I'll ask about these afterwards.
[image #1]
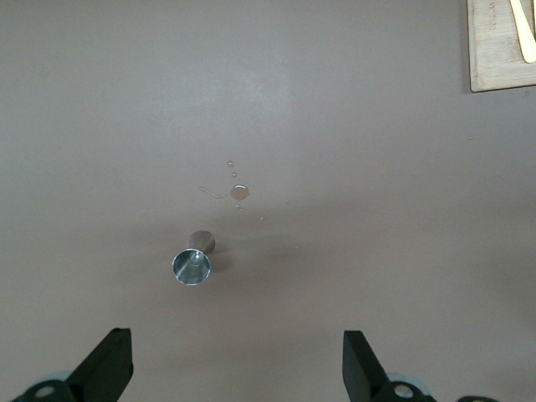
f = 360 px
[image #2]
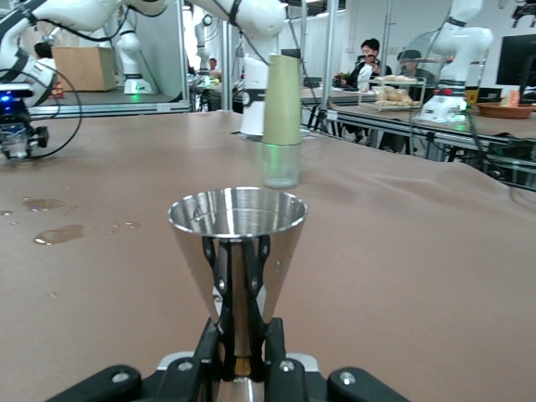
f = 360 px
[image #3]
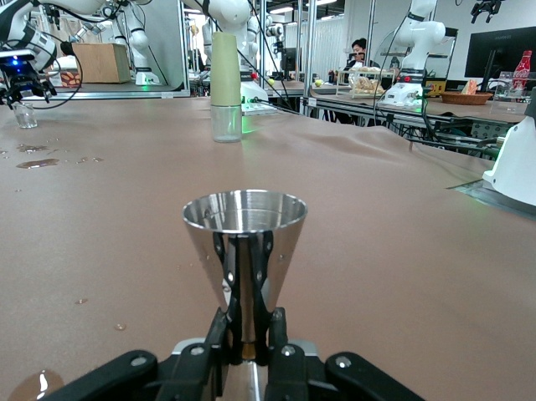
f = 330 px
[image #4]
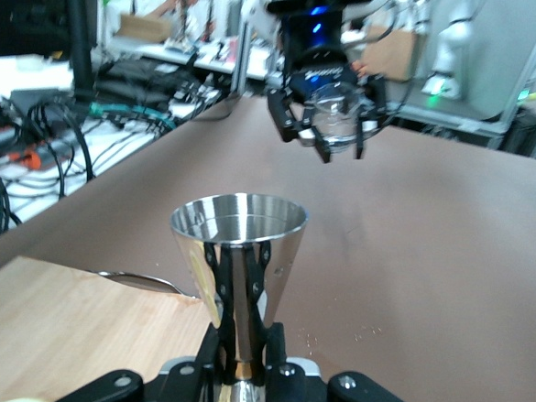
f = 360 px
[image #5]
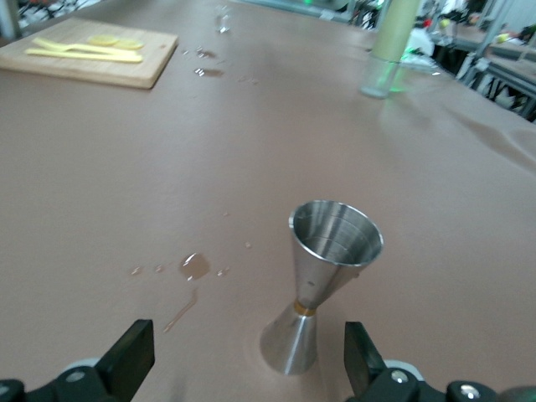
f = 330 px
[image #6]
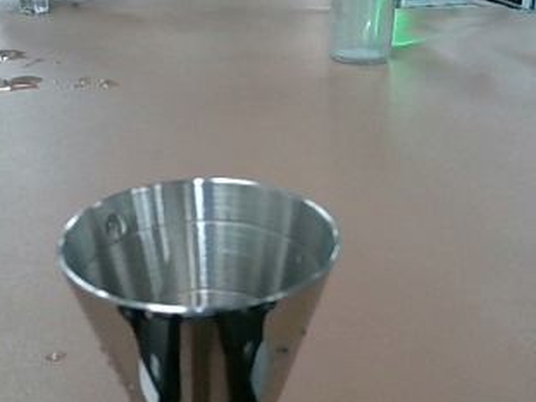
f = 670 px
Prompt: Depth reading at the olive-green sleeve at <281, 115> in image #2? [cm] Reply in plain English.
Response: The camera depth at the olive-green sleeve at <281, 115> in image #2 is 63.9 cm.

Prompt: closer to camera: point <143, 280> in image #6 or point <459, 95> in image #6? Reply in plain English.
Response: Between point <143, 280> in image #6 and point <459, 95> in image #6, the lens is nearest to point <143, 280> in image #6.

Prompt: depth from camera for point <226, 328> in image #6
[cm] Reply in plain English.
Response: The z-distance from the camera to point <226, 328> in image #6 is 9.9 cm.

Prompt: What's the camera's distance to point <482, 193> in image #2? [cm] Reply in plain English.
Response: Point <482, 193> in image #2 sits 66.3 cm from the camera.

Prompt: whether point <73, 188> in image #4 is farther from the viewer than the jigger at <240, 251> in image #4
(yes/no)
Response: yes

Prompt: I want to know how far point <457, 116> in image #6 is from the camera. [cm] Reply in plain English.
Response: Measured from the camera, point <457, 116> in image #6 is 57.7 cm away.

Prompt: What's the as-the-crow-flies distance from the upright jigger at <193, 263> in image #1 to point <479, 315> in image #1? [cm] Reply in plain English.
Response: In the real scene, the upright jigger at <193, 263> in image #1 and point <479, 315> in image #1 are separated by 50.5 cm, point to point.

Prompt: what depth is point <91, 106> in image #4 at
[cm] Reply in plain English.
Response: The estimated depth of point <91, 106> in image #4 from the camera is 72.1 cm.

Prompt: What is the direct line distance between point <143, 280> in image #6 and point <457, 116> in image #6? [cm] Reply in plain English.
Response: The real-world distance between point <143, 280> in image #6 and point <457, 116> in image #6 is approximately 49.0 cm.

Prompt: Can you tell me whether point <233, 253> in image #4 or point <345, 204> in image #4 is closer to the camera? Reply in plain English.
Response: Checking point <233, 253> in image #4 against point <345, 204> in image #4, the one with less depth is point <233, 253> in image #4.

